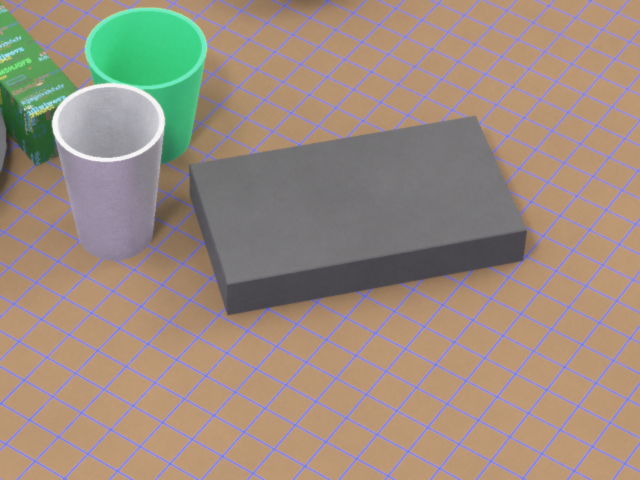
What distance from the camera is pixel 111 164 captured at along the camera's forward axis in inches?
52.87

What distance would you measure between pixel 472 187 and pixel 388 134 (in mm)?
71

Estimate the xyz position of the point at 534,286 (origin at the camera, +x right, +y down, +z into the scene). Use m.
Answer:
(0.136, 0.030, 1.414)

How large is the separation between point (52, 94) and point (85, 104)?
0.249 ft

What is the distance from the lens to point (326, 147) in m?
1.452

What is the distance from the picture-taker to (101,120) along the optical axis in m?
1.401

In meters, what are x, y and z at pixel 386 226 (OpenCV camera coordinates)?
(0.042, -0.009, 1.405)

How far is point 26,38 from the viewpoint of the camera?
149.3 centimetres

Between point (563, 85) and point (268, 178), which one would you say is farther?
point (563, 85)

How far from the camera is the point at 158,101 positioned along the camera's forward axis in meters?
1.424

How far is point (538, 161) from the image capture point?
1491 millimetres

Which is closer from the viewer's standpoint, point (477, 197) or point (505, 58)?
point (477, 197)

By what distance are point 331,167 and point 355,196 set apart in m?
0.030

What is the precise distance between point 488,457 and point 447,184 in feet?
0.655

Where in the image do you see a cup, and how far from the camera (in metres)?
(151, 62), 1.489 metres

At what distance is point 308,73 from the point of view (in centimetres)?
154.4

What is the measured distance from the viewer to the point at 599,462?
4.331ft
